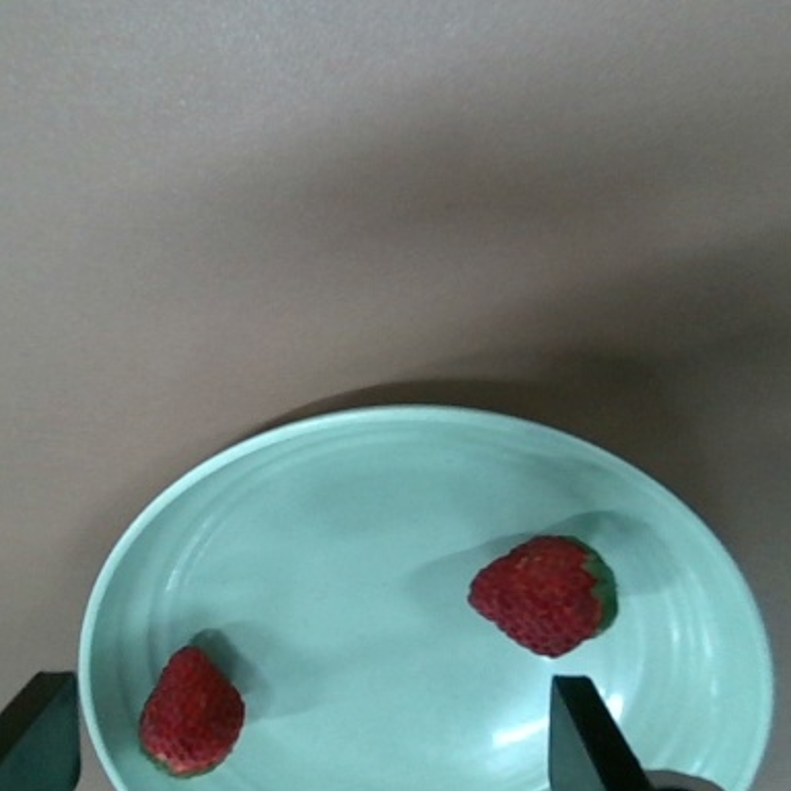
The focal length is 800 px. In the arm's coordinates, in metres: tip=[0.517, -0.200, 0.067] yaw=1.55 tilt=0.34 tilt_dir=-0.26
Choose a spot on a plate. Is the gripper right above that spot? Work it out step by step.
Plate: at (322, 507)
Where the gripper would land: (350, 505)
Error right in the picture: about -0.008 m
Error up in the picture: about 0.000 m
Picture right, in the arm's axes = (cos(yaw), sin(yaw)) = (cos(1.55), sin(1.55)) = (0.021, 1.000)
Picture up, in the arm's axes = (-sin(yaw), cos(yaw)) = (-1.000, 0.021)
Move = error right * picture right + error up * picture up = -0.008 * (0.021, 1.000) + 0.000 * (-1.000, 0.021) = (0.000, -0.008) m
New position = tip + move = (0.517, -0.200) + (0.000, -0.008) = (0.517, -0.208) m
Distance to move = sqrt(0.000^2 + (-0.008)^2) = 0.008 m
Lined up (within 0.02 m)? 0.008 < 0.02, so yes
